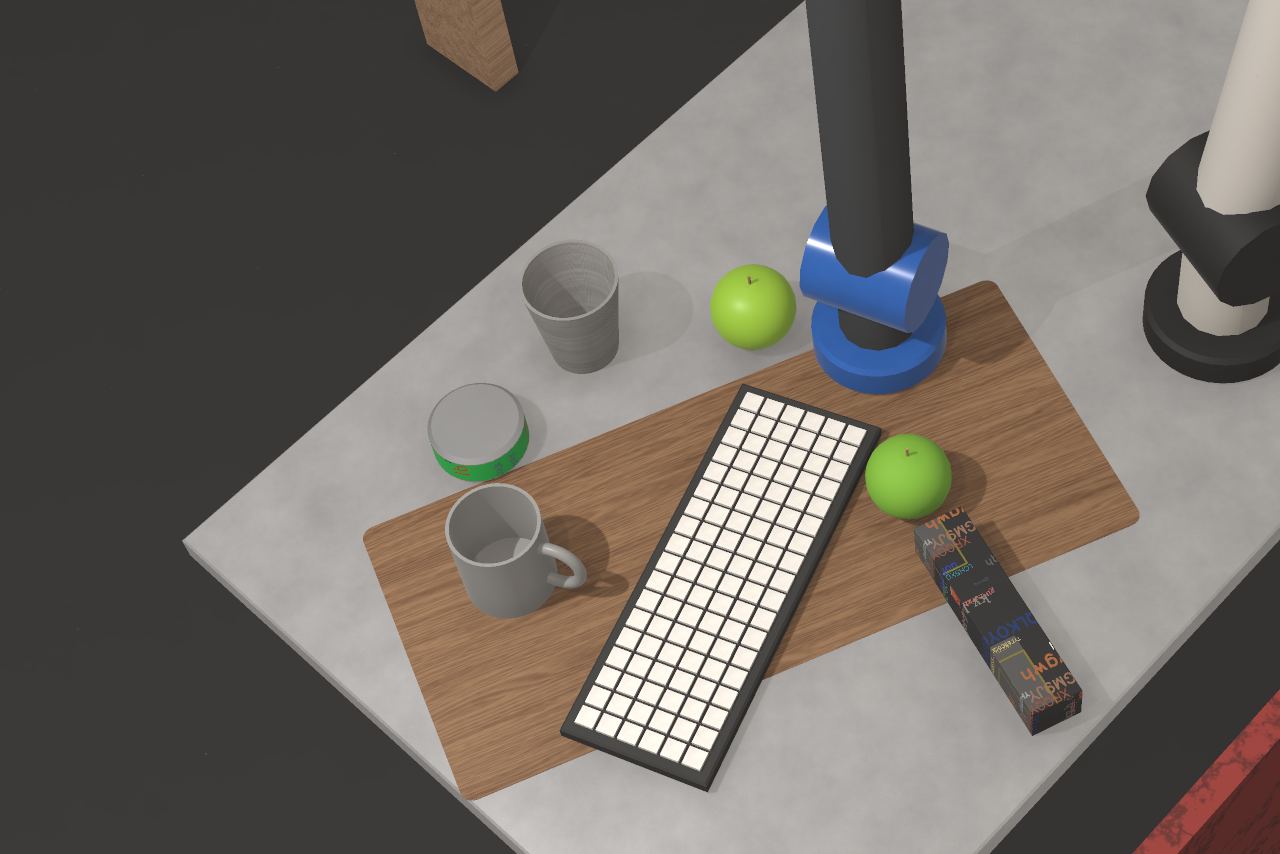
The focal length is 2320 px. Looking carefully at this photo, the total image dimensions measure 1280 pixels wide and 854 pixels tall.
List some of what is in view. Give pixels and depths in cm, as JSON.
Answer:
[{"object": "cup", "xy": [573, 293], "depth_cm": 206.0}, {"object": "keyboard", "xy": [721, 587], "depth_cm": 190.1}]

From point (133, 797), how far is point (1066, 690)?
4.448 ft

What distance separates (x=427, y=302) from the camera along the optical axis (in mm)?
3096

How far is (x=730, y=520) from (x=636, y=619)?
0.389 ft

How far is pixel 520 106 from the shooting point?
3266 millimetres

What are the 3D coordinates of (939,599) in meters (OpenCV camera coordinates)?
(0.244, 0.141, 1.889)

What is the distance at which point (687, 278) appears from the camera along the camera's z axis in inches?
82.68

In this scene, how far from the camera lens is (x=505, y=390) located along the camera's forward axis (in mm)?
2016

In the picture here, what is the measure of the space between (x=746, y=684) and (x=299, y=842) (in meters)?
1.001

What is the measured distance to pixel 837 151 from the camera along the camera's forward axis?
5.823ft

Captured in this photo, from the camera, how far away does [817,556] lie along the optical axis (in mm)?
1910

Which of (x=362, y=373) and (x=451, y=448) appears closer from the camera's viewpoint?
(x=451, y=448)

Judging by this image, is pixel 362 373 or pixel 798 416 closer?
pixel 798 416

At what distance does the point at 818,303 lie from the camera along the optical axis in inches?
79.69

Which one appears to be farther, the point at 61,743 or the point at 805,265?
the point at 61,743

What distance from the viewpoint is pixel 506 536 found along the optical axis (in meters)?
1.966

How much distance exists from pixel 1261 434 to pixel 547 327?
1.994ft

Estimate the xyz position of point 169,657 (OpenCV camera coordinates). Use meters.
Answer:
(-0.578, 0.283, 2.846)
